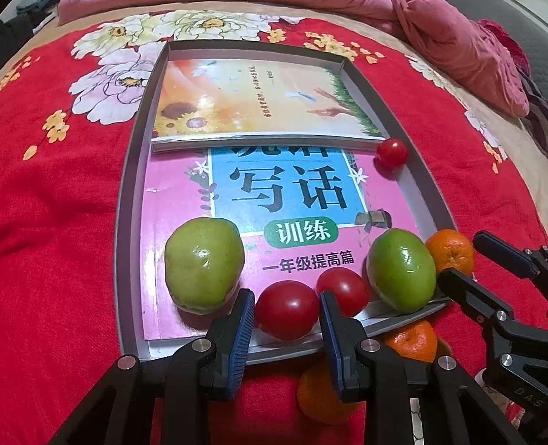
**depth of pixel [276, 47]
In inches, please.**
10.0 in

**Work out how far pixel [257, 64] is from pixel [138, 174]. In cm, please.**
19.0 cm

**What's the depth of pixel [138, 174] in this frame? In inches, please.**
6.0 in

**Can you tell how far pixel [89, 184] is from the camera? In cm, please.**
14.9 cm

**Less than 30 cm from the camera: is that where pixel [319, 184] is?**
Yes

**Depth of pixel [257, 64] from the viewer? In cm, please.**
24.9 cm

